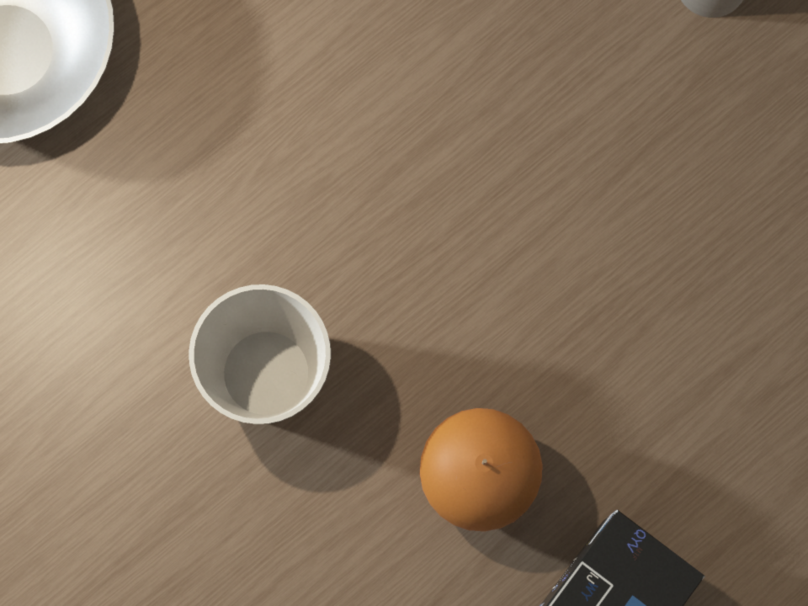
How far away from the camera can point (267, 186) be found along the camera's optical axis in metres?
1.294

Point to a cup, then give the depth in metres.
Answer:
(259, 353), 1.267 metres

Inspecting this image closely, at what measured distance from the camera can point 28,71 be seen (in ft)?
4.274

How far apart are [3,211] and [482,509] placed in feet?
1.230

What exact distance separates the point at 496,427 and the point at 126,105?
0.335 metres

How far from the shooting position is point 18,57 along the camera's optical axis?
1305 mm

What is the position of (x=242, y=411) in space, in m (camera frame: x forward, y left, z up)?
(1.233, 0.102, -0.069)

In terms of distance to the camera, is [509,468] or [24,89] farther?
[24,89]

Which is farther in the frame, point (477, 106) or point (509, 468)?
point (477, 106)

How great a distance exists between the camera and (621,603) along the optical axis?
116.6cm

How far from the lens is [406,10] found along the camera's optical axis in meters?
1.319

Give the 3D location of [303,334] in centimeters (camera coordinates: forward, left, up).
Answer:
(124.2, 6.4, -2.0)

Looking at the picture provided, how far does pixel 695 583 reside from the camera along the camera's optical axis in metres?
1.169

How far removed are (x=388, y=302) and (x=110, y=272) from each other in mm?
183

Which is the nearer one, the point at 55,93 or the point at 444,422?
the point at 444,422

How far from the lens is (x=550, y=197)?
50.99 inches

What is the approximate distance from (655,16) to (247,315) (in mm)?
346

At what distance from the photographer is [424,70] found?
1311mm
